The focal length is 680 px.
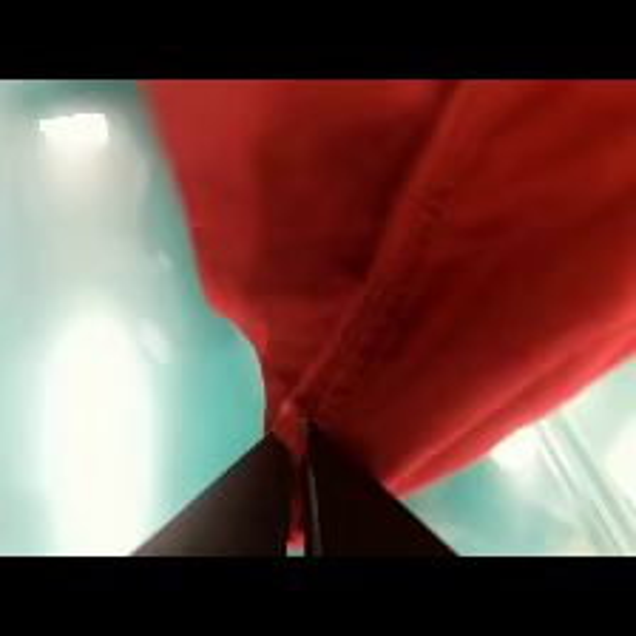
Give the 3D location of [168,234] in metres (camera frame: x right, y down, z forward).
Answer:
(-0.037, -0.027, 0.197)

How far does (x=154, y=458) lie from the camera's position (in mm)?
270

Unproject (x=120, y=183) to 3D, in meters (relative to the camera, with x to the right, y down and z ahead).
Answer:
(-0.047, -0.039, 0.184)

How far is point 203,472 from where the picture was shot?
28.1 cm

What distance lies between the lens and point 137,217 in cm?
19.2

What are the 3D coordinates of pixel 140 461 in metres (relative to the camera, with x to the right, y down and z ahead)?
(-0.062, 0.052, 0.270)

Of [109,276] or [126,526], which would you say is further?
[126,526]

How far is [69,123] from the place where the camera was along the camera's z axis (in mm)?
171

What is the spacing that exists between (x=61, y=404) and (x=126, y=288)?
0.059 meters

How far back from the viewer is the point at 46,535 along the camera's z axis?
29.5cm

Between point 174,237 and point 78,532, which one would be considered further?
point 78,532

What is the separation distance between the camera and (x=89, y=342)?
22.2 centimetres

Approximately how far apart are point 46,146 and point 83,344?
2.82 inches

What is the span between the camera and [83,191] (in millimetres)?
184

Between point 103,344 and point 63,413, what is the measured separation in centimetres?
3.7

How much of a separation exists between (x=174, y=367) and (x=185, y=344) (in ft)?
0.039

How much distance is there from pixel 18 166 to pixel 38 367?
0.076 m

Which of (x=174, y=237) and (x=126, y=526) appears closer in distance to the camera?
(x=174, y=237)

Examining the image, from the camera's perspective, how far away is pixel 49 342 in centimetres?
21.9

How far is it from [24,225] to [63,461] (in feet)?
0.359

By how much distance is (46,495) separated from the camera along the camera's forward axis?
27.6cm
